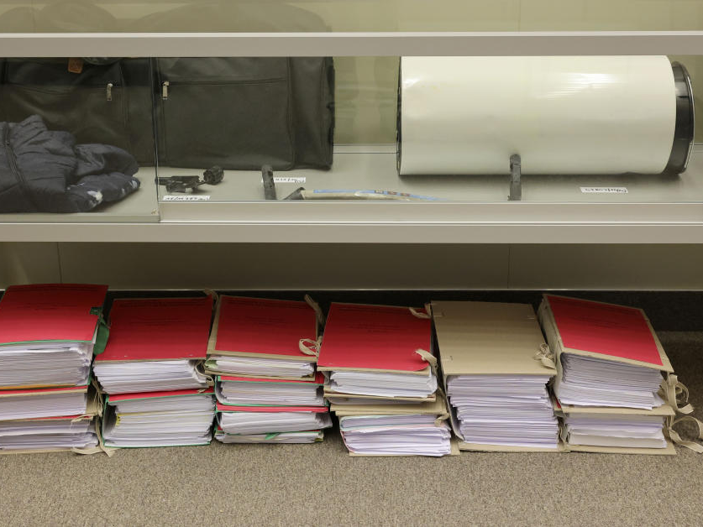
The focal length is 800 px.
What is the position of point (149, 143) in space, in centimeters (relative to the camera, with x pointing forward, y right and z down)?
(184, -46, -28)

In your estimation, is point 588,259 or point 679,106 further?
point 588,259

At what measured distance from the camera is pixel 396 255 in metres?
2.63

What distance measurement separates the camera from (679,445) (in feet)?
6.97

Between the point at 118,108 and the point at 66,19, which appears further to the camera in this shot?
the point at 66,19

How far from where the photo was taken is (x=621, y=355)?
2.02 meters

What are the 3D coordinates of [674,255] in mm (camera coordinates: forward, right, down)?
(2636, 1058, -26)

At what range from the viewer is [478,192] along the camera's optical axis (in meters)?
1.92

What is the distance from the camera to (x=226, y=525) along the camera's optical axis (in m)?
1.83

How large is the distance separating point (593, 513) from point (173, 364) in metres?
1.08

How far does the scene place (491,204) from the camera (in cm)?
190

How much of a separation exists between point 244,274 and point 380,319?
0.61m

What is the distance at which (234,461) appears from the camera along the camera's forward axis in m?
2.05

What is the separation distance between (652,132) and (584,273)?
836 mm

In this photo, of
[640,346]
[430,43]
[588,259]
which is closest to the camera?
[430,43]

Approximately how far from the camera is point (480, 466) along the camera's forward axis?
204cm

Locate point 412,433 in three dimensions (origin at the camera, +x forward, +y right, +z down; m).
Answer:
(2.08, 0.16, 0.44)

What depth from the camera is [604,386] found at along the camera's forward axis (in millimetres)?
2036

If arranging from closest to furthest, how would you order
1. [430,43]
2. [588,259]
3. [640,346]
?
[430,43], [640,346], [588,259]

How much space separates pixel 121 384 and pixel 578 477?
3.86ft

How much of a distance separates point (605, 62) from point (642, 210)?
1.16ft

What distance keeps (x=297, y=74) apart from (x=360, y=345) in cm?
73

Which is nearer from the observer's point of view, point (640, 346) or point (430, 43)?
point (430, 43)
